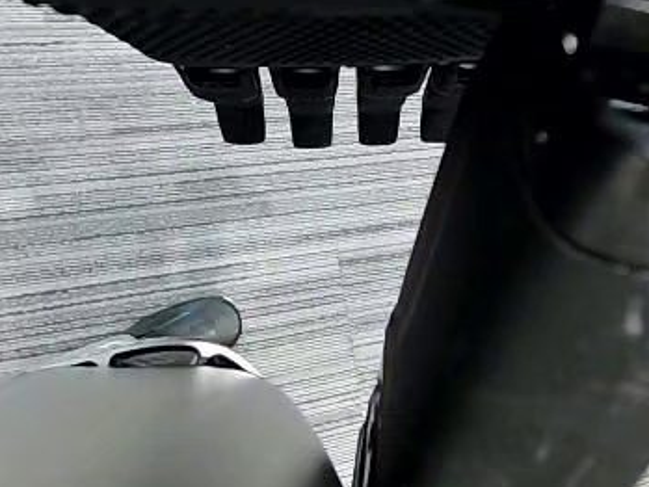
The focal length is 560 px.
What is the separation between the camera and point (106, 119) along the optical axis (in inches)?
23.14

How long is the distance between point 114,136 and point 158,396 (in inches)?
20.17

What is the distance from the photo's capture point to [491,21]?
0.200 feet

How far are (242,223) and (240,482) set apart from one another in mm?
521

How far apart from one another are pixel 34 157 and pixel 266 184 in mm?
230

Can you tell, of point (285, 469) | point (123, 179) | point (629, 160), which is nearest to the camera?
point (629, 160)

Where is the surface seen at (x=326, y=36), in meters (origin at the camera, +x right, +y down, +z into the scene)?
(0.000, -0.028, 0.076)

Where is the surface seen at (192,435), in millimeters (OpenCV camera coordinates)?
(-26, 38, 114)

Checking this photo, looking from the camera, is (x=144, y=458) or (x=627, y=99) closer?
(x=627, y=99)

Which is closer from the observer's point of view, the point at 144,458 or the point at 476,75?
the point at 476,75

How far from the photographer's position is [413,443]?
0.07 m

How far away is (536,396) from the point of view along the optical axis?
0.184 feet

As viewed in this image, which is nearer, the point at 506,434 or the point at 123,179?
the point at 506,434

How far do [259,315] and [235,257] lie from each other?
6.7cm

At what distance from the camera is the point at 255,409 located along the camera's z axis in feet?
0.42

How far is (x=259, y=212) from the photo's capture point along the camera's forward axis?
0.62m

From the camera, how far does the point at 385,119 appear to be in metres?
0.15

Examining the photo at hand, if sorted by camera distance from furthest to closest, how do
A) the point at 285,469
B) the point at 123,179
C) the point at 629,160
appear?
the point at 123,179, the point at 285,469, the point at 629,160

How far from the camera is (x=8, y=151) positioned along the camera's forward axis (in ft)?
1.85

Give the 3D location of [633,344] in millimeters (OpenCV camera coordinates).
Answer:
(28, 9, 51)

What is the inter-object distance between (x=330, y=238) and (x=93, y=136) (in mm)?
268

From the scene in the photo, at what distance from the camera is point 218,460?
0.347 ft

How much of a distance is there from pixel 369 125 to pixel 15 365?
0.53 m
